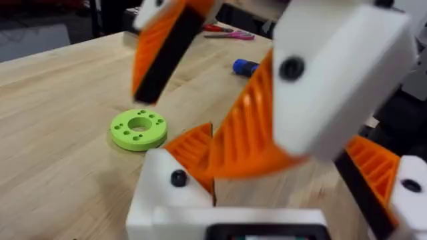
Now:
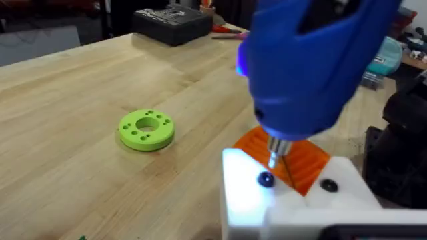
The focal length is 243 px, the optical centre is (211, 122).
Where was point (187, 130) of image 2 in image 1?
[179, 129]
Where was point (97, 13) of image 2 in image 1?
[86, 11]
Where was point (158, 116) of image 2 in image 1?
[150, 116]
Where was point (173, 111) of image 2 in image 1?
[166, 110]
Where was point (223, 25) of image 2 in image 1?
[215, 24]
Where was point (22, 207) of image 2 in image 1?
[10, 210]
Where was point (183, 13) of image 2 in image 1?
hidden
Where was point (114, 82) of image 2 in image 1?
[105, 81]
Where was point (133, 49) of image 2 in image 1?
[124, 47]
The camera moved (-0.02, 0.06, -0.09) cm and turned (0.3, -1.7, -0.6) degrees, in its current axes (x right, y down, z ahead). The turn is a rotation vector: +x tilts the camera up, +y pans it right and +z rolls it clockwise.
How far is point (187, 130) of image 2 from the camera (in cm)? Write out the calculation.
In image 1: (179, 129)
Lens distortion: small
Without the rotation = (179, 129) rotated by (-0.3, 1.7, 0.6) degrees = (186, 130)
Disparity in x = 186 - 187 = -1 px, too small to triangulate
Depth by eye ~ 43.4 cm
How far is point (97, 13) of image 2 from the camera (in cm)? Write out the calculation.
In image 1: (86, 11)
Lens distortion: small
Without the rotation = (86, 11) rotated by (-0.3, 1.7, 0.6) degrees = (96, 13)
Disparity in x = 96 - 97 = -1 px, too small to triangulate
Depth by eye ~ 319.1 cm
